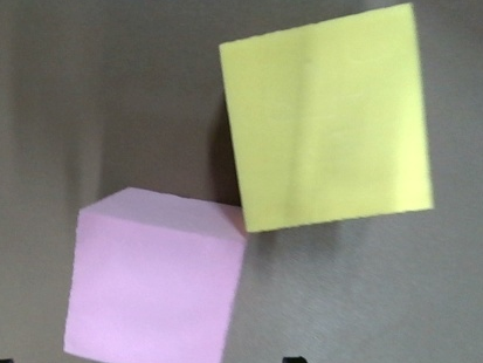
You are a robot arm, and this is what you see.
To grasp the yellow block located at column 326, row 120, the gripper must open about 6 centimeters.
Taking depth into account, the yellow block located at column 326, row 120 and the pink block located at column 151, row 287 are 8 centimeters apart.
